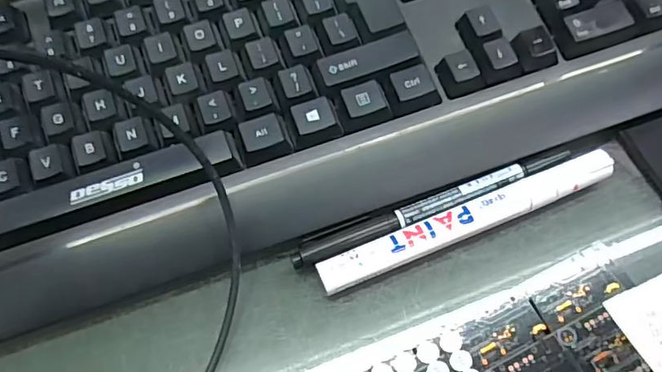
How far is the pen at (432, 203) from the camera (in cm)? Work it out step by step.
Edge pixels: (292, 265), (566, 150)
Real span across the line of sight ~ 13.9 cm
Apparent span = sqrt((566 - 292)**2 + (265 - 150)**2) = 297 px
Focal length ~ 540 px
Depth = focal length * real span / apparent span = 540 * 13.9 / 297 = 25.3 cm
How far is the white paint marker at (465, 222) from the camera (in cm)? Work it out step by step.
Edge pixels: (321, 280), (614, 160)
Real span across the line of sight ~ 14.4 cm
Apparent span = sqrt((614 - 321)**2 + (280 - 160)**2) = 317 px
Depth = focal length * real span / apparent span = 540 * 14.4 / 317 = 24.5 cm
